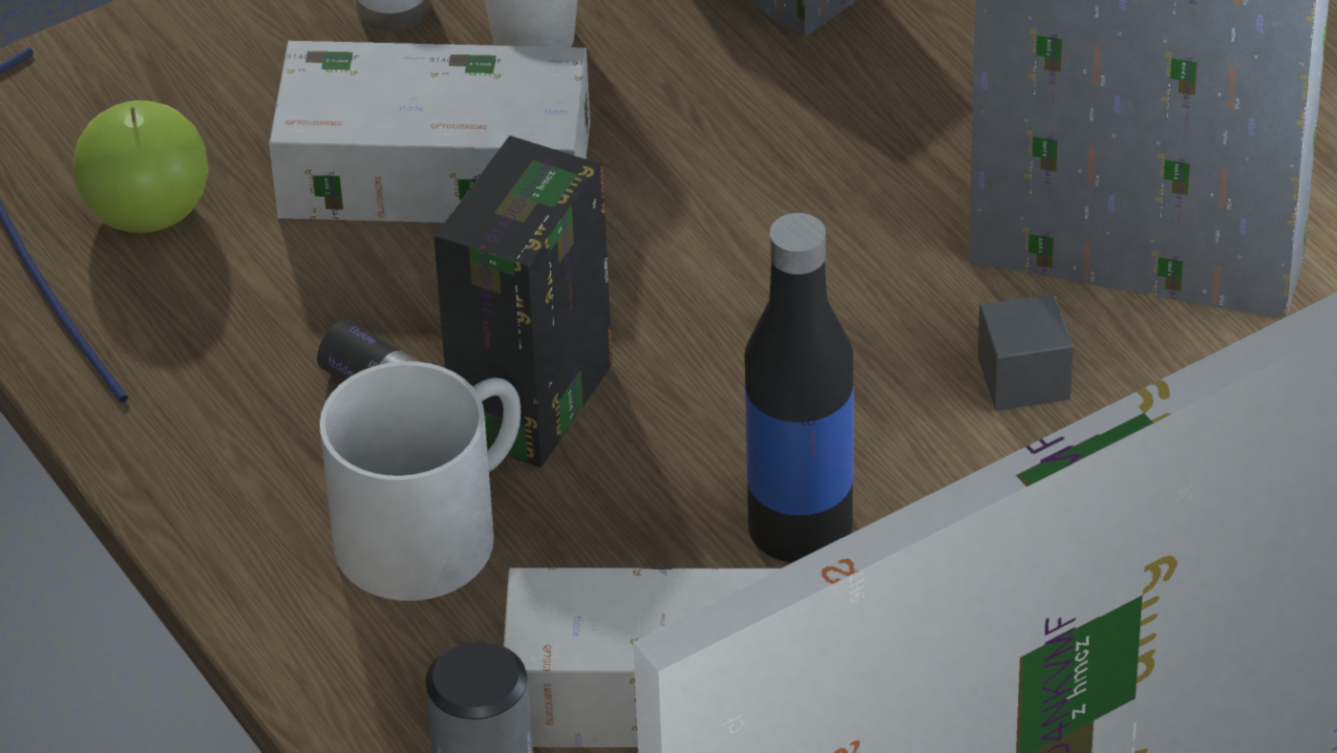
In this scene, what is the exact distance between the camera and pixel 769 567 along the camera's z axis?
8.839 feet

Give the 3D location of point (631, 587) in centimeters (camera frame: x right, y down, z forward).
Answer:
(-2.0, 11.5, 260.0)

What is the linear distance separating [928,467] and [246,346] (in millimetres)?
417

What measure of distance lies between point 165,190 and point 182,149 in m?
0.027

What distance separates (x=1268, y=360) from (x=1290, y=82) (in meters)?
0.590

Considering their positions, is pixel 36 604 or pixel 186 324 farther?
pixel 36 604

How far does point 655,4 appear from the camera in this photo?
3.038 meters

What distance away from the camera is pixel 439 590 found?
2.681 meters

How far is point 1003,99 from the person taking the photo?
2763mm

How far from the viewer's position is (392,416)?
8.867ft

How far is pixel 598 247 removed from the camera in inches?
107.43

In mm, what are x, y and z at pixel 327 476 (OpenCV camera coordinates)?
(-191, 56, 2656)

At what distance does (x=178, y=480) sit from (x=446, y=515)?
196mm

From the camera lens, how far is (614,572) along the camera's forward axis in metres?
2.608

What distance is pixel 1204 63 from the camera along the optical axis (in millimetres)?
2699

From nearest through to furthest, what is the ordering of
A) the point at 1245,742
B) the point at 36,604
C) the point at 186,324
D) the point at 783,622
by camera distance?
the point at 783,622 → the point at 1245,742 → the point at 186,324 → the point at 36,604
